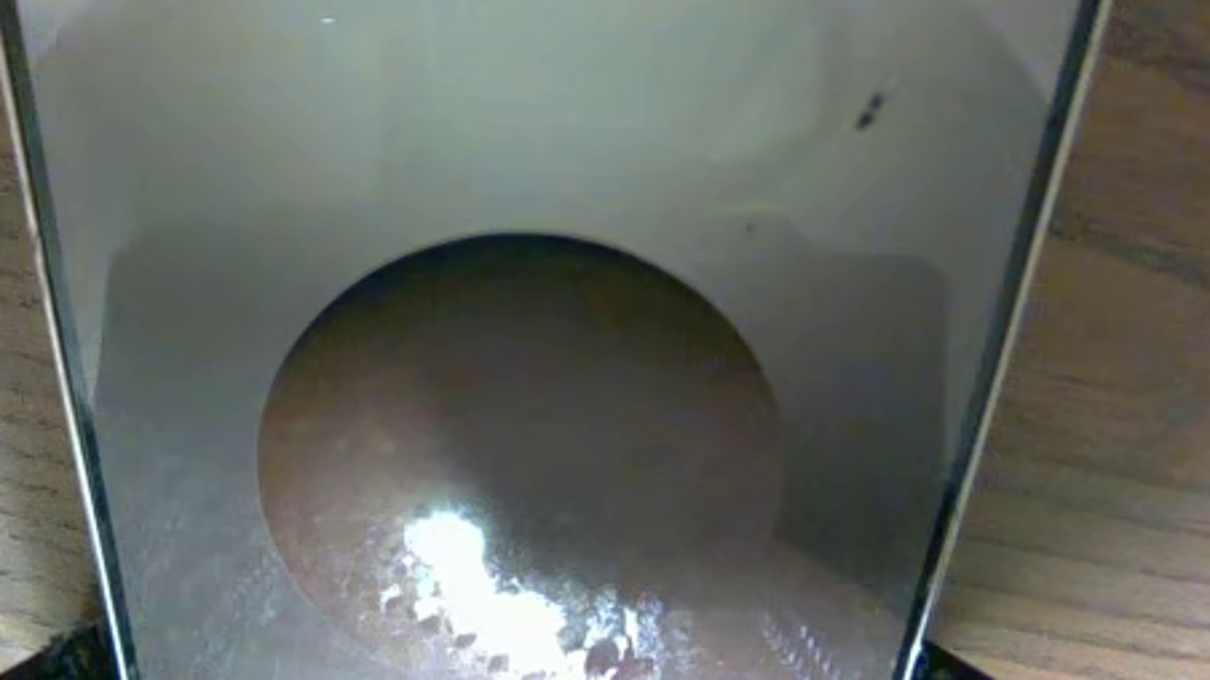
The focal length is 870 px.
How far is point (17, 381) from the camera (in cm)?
7.8
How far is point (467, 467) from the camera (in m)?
0.075
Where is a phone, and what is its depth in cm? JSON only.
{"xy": [539, 188], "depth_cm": 6.5}
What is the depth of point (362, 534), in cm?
7.8
